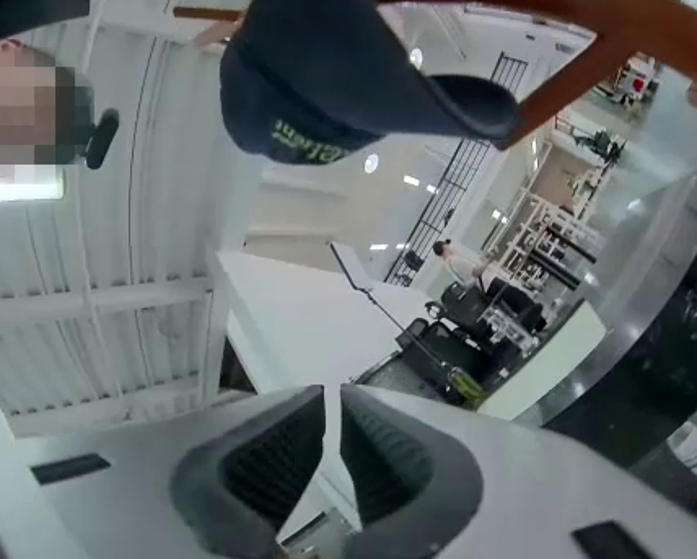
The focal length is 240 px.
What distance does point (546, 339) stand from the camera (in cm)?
58.5

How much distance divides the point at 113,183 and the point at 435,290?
7.881m

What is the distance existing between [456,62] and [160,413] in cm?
1006.3

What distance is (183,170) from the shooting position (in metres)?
1.467

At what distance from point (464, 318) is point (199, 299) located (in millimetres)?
2432

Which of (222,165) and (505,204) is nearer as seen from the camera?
(222,165)

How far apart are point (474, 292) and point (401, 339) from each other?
1.025 metres

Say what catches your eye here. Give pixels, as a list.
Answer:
- cap (342, 69)

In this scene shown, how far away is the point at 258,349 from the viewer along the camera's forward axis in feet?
4.952

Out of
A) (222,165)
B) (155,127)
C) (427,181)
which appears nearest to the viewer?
(155,127)

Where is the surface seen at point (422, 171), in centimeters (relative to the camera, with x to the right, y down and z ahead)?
(232.1, -328.5, 707.0)

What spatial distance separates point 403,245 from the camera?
27.551ft

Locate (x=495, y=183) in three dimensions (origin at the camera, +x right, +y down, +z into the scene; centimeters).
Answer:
(393.3, -248.4, 576.5)

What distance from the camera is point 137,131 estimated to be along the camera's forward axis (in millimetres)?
1088

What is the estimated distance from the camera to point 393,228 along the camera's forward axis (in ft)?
26.769

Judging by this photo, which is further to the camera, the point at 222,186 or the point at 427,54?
the point at 427,54

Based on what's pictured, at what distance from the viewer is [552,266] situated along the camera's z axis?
7.526 feet

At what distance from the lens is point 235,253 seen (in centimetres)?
196.2
